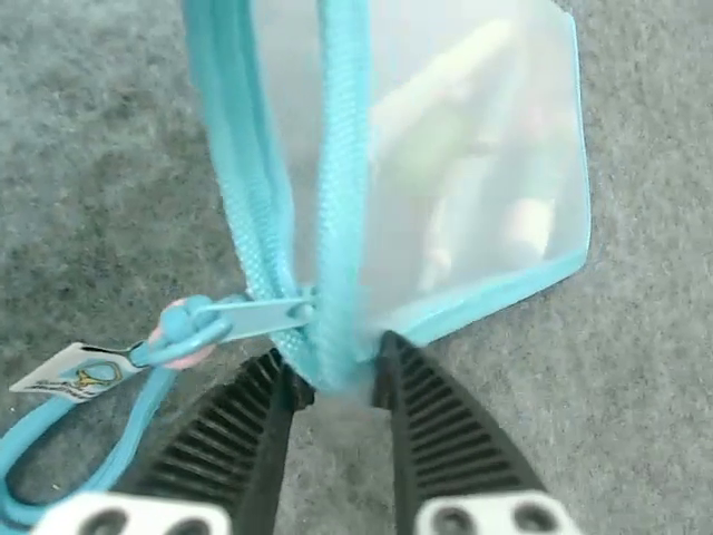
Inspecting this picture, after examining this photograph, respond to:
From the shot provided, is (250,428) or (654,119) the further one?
(654,119)

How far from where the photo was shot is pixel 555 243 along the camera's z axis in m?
0.25

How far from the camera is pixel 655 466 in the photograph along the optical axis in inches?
10.12

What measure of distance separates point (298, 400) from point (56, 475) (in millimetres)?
107

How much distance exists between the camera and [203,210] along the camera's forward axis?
7.59 inches

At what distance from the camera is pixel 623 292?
26.1 cm

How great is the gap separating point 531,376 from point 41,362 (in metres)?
0.20

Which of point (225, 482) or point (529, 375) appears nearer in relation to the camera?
point (225, 482)

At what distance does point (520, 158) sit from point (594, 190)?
0.04 metres

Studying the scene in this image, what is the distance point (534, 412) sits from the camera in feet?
0.77

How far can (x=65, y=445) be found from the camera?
0.17 metres

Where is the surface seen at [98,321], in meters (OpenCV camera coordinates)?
(-0.094, 0.019, 0.177)

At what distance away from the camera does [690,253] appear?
0.922 ft

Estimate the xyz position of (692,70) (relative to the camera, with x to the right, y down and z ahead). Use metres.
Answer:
(0.193, -0.117, 0.297)

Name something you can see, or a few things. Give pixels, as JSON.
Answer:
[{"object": "paper tag", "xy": [72, 373]}]

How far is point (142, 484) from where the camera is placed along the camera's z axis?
7.9 centimetres

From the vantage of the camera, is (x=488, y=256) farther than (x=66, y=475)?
Yes

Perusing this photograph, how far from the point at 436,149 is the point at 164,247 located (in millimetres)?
128
